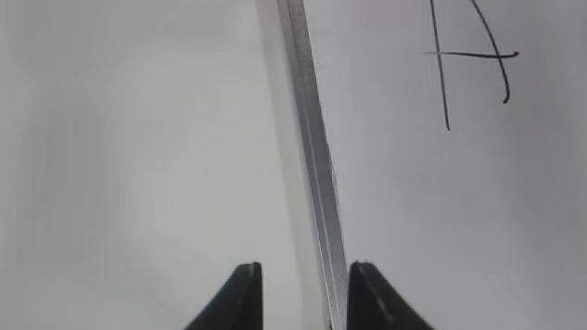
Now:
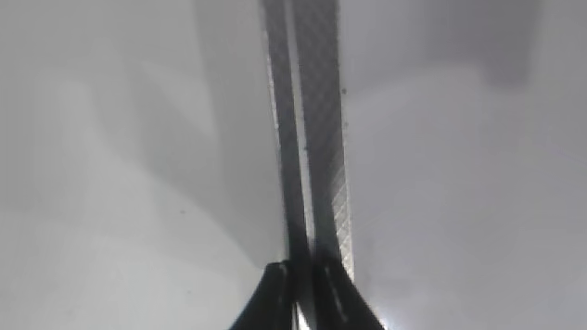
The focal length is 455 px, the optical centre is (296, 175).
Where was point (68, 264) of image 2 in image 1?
[196, 39]
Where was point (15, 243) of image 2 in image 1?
[178, 30]
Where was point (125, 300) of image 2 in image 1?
[217, 55]
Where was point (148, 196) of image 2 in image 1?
[228, 10]
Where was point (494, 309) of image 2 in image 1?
[365, 53]
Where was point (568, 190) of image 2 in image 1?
[383, 1]
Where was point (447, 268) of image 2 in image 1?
[343, 35]
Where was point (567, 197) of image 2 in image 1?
[383, 4]
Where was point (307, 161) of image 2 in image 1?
out of view
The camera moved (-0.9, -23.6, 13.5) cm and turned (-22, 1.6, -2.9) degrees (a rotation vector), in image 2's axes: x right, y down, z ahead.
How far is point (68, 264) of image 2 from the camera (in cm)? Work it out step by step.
Same point in image 1: (196, 39)
Lens distortion: small
Without the rotation = (196, 39) rotated by (22, -1.6, 2.9) degrees = (172, -198)
Shift in y = -198 - 264 = -462 px
Pixels from centre = -198 - 175 = -373 px
Depth = (focal length * move down - pixels from centre * move ahead) / shift = (455 * (-23.6) - (-373) * 13.5) / (-462) = (-10738 - (-5035.5)) / (-462) = -5702.5 / (-462) = 12.3 cm
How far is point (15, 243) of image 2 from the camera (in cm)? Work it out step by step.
Same point in image 1: (178, 30)
Lens distortion: small
Without the rotation = (178, 30) rotated by (22, -1.6, 2.9) degrees = (148, -214)
Shift in y = -214 - 243 = -457 px
Pixels from centre = -214 - 175 = -389 px
Depth = (focal length * move down - pixels from centre * move ahead) / shift = (455 * (-23.6) - (-389) * 13.5) / (-457) = (-10738 - (-5251.5)) / (-457) = -5486.5 / (-457) = 12.0 cm
